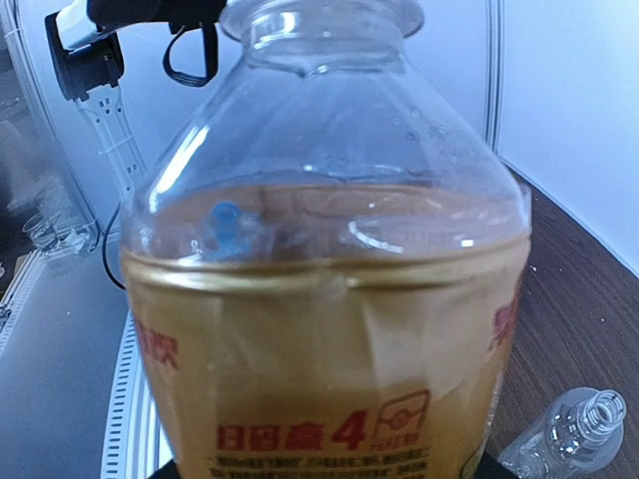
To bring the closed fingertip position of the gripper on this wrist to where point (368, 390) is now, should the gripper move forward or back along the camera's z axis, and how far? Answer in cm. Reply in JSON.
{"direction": "back", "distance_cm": 4.7}

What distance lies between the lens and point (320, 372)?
0.148 feet

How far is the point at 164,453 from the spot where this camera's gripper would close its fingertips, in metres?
0.353

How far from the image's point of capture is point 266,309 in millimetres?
46

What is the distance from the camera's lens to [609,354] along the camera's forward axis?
316 millimetres

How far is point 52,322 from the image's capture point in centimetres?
49.5

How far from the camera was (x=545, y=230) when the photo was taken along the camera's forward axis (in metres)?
0.524

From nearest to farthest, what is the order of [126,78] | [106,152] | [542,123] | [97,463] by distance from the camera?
[97,463] < [106,152] < [126,78] < [542,123]

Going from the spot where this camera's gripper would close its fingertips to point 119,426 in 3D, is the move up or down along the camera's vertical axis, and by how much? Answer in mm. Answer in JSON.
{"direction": "down", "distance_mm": 192}

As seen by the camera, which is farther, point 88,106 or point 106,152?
point 106,152

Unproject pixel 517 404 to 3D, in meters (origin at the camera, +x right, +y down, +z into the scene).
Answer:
(0.218, 0.189, 0.308)

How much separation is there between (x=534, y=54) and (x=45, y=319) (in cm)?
113.2

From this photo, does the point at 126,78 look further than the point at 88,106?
Yes

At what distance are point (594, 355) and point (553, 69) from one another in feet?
1.719

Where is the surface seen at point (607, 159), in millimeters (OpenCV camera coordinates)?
(496, -138, 438)

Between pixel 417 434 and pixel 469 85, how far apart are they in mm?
826

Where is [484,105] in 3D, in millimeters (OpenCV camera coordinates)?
(397, -328, 733)

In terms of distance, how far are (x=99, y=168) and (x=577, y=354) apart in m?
0.918

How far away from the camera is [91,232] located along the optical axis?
2.243ft

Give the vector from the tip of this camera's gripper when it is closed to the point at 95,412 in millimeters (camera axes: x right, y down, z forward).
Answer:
(-320, 188, 260)

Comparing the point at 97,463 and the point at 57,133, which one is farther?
the point at 57,133

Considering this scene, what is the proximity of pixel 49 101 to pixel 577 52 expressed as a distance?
3.373 feet

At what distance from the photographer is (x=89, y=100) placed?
1.141 feet

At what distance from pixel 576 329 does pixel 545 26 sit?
56.0 centimetres

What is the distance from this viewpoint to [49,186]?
694mm

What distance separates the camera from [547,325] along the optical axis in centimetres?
37.8

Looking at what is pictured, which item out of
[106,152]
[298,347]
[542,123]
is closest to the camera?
[298,347]
